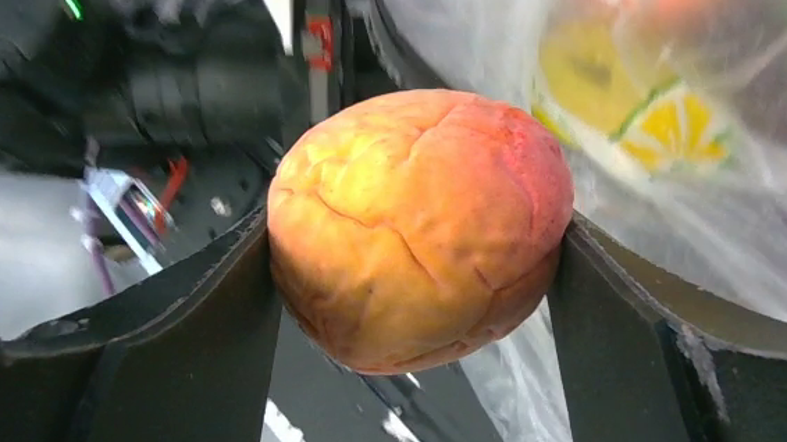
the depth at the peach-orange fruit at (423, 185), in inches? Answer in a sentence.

Seen from the camera, the peach-orange fruit at (423, 185) lies at a depth of 4.4 inches.

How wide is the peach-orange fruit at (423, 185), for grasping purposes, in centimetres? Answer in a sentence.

The peach-orange fruit at (423, 185) has a width of 5.8 centimetres.

